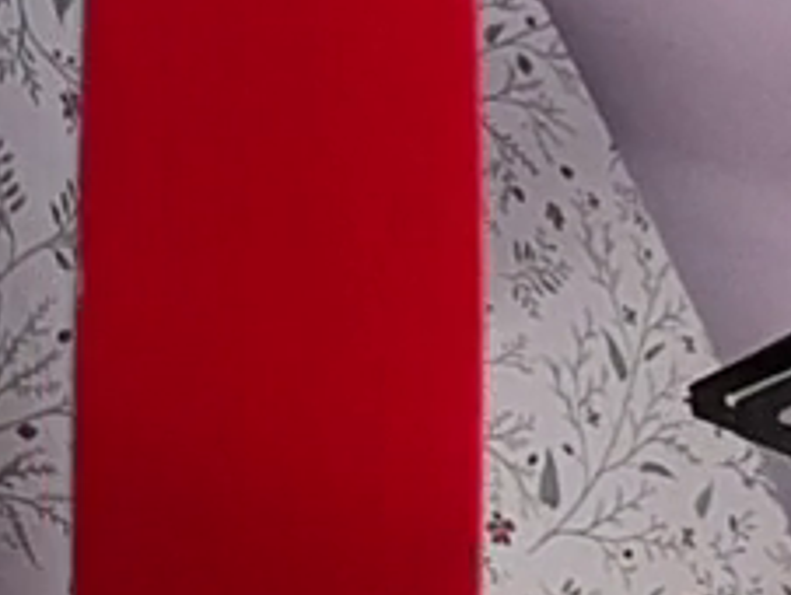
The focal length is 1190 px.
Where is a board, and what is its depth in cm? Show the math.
Position in the image: (285, 131)
Opposite edges: (82, 192), (477, 192)
Apparent size = 477 - 82 = 395 px
True size ≈ 2.0 cm
Distance = focal length × true size / apparent size = 1190 × 2.0 / 395 = 6.0 cm
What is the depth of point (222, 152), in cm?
6.0
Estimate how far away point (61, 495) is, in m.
0.437
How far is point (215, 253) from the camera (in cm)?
5.9
